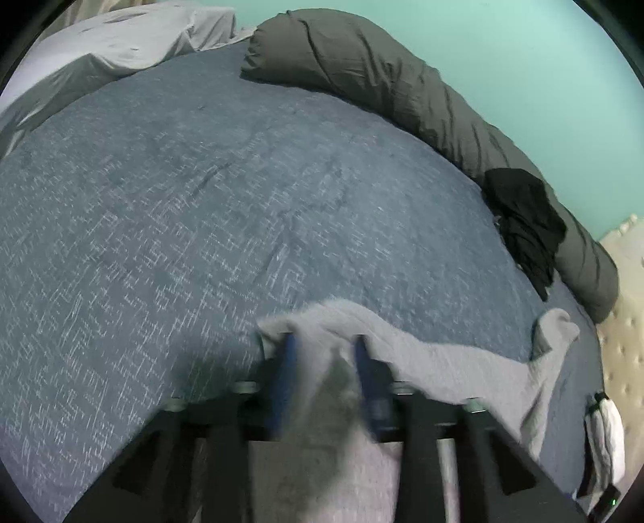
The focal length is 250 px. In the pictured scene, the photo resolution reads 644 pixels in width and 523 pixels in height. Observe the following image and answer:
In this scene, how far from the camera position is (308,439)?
0.144 metres

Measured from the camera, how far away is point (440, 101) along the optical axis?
0.451 metres

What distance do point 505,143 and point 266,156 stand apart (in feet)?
2.439

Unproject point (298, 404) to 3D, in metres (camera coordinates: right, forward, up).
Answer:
(-0.018, 0.155, -0.094)

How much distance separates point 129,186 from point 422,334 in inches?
13.84

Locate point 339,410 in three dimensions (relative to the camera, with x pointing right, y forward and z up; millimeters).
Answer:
(11, 156, -101)

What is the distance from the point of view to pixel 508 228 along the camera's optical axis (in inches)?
18.06

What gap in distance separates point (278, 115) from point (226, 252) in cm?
29.2

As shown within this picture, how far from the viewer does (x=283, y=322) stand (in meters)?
0.185

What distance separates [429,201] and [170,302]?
40.0 centimetres

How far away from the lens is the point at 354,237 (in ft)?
0.888

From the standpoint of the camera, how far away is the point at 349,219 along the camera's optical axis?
0.281 metres

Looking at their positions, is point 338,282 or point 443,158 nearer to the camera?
point 338,282

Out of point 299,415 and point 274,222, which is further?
point 274,222

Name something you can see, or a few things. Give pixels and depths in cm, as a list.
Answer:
- grey garment (442, 361): 21.2 cm

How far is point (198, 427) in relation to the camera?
0.057 meters

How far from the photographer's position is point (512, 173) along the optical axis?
1.616 feet

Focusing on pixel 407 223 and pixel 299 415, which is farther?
pixel 407 223
